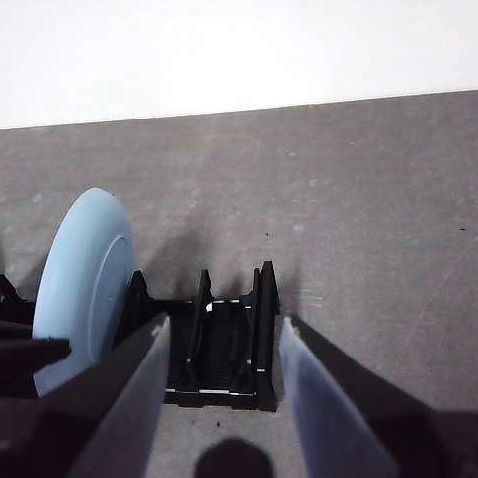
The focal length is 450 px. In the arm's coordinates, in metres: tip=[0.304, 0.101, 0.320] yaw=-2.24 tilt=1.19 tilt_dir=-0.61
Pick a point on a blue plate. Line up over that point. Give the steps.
Blue plate: pixel (84, 290)
Going straight down, the gripper lands: below the image
Error right in the image: about -0.126 m
Error up in the image: about 0.137 m
Image right, in the arm's axes = (cos(yaw), sin(yaw)) = (cos(-2.24), sin(-2.24)) = (-0.620, -0.784)
Image up, in the arm's axes = (-sin(yaw), cos(yaw)) = (0.784, -0.620)
Move = error right * image right + error up * image up = -0.126 * (-0.620, -0.784) + 0.137 * (0.784, -0.620) = (0.186, 0.014) m
Goal = tip + move = (0.304, 0.101) + (0.186, 0.014) = (0.490, 0.115) m
Distance to move = sqrt(0.186^2 + 0.014^2) = 0.187 m
Lined up to begin with (within 0.02 m)? 0.187 >= 0.02, so no
